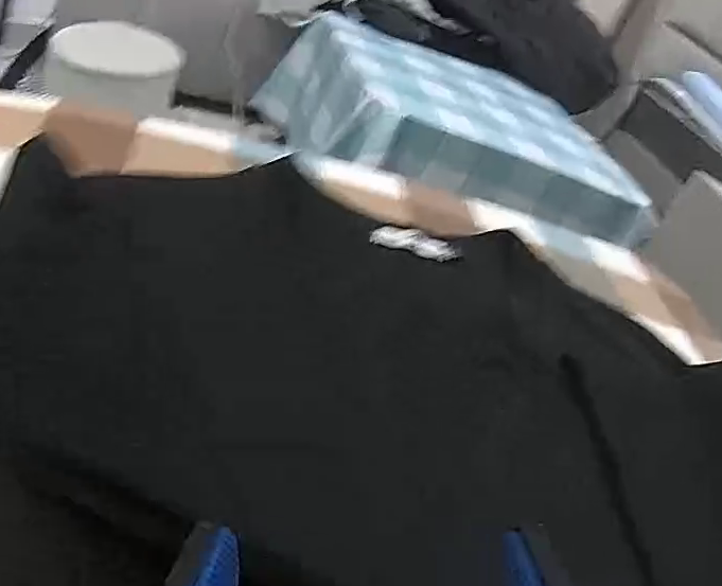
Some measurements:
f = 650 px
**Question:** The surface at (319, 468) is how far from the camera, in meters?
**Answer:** Around 0.303 m

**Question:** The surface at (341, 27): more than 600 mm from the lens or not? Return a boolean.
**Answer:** True

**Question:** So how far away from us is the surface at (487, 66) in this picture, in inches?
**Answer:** Around 60.1 in

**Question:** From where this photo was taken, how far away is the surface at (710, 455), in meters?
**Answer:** Around 0.429 m

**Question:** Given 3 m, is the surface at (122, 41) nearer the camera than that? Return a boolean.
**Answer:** True

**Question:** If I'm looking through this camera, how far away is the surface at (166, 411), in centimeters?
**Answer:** Around 28.7 cm

